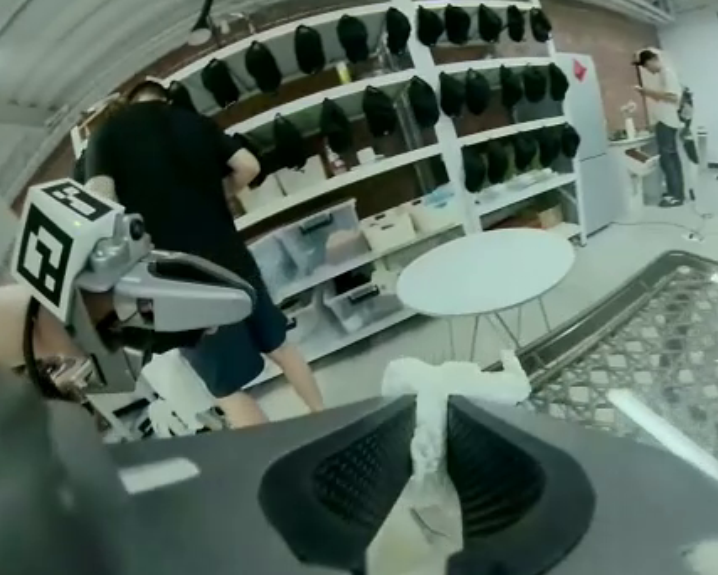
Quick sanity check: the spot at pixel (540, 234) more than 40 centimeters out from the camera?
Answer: Yes.
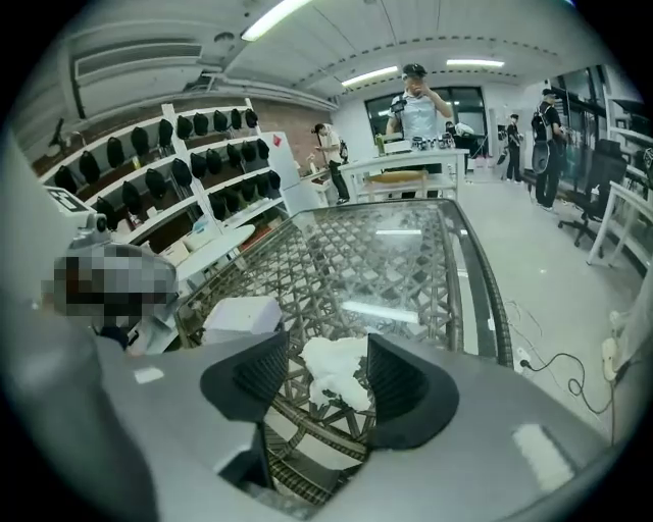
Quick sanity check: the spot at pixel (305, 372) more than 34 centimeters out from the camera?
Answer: No.
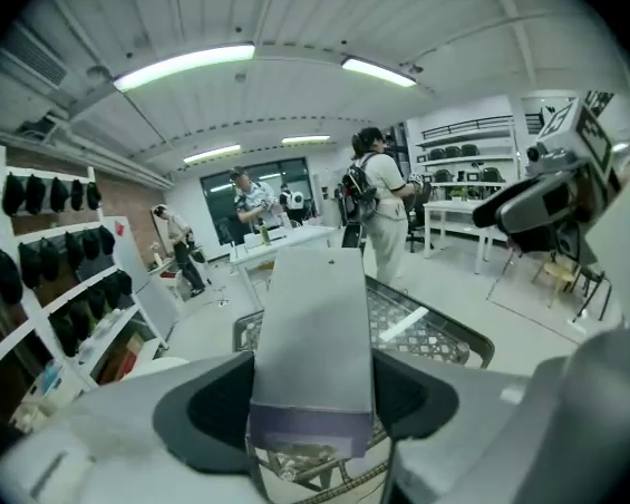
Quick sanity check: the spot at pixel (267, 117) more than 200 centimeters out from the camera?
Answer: Yes.
